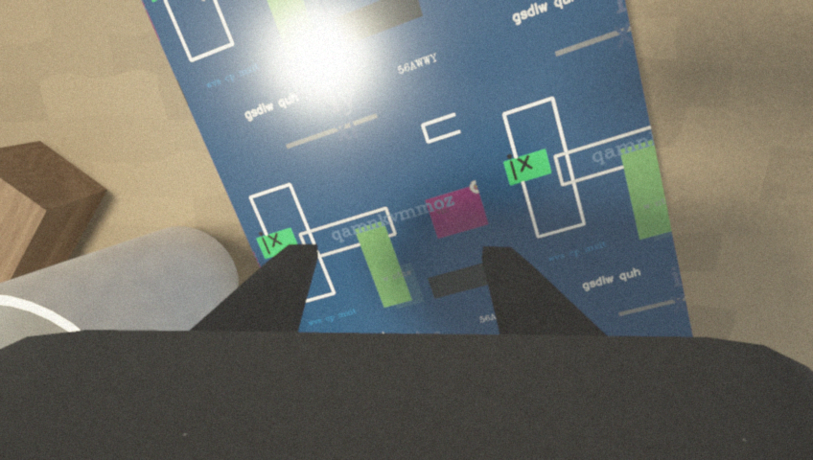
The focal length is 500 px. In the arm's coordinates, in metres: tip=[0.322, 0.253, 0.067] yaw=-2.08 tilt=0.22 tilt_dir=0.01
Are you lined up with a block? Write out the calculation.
Block: pixel (41, 208)
Going straight down, the gripper lands at: (420, 190)
Offset right in the picture ≈ -0.146 m
Offset up in the picture ≈ -0.008 m
Picture right, in the arm's axes = (cos(yaw), sin(yaw)) = (cos(-2.08), sin(-2.08)) = (-0.487, -0.873)
Picture up, in the arm's axes = (-sin(yaw), cos(yaw)) = (0.873, -0.487)
Move = offset right * picture right + offset up * picture up = -0.146 * (-0.487, -0.873) + (-0.008) * (0.873, -0.487) = (0.064, 0.131) m
Target = tip + move = (0.322, 0.253) + (0.064, 0.131) = (0.386, 0.384) m
Distance to move = sqrt(0.064^2 + 0.131^2) = 0.146 m
Lined up (within 0.02 m)? 0.146 >= 0.02, so no
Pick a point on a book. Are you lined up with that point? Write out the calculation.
Book: pixel (434, 153)
Going straight down, the gripper lands at: (420, 190)
Offset right in the picture ≈ 0.004 m
Offset up in the picture ≈ 0.015 m
Picture right, in the arm's axes = (cos(yaw), sin(yaw)) = (cos(-2.08), sin(-2.08)) = (-0.487, -0.873)
Picture up, in the arm's axes = (-sin(yaw), cos(yaw)) = (0.873, -0.487)
Move = offset right * picture right + offset up * picture up = 0.004 * (-0.487, -0.873) + 0.015 * (0.873, -0.487) = (0.011, -0.011) m
Target = tip + move = (0.322, 0.253) + (0.011, -0.011) = (0.333, 0.242) m
Distance to move = sqrt(0.011^2 + (-0.011)^2) = 0.016 m
Lined up (within 0.02 m)? 0.016 < 0.02, so yes
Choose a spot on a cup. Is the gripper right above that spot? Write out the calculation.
Cup: pixel (122, 287)
Going straight down, the gripper lands at: (420, 190)
Offset right in the picture ≈ -0.093 m
Offset up in the picture ≈ -0.023 m
Picture right, in the arm's axes = (cos(yaw), sin(yaw)) = (cos(-2.08), sin(-2.08)) = (-0.487, -0.873)
Picture up, in the arm's axes = (-sin(yaw), cos(yaw)) = (0.873, -0.487)
Move = offset right * picture right + offset up * picture up = -0.093 * (-0.487, -0.873) + (-0.023) * (0.873, -0.487) = (0.025, 0.092) m
Target = tip + move = (0.322, 0.253) + (0.025, 0.092) = (0.347, 0.345) m
Distance to move = sqrt(0.025^2 + 0.092^2) = 0.095 m
Lined up (within 0.02 m)? 0.095 >= 0.02, so no
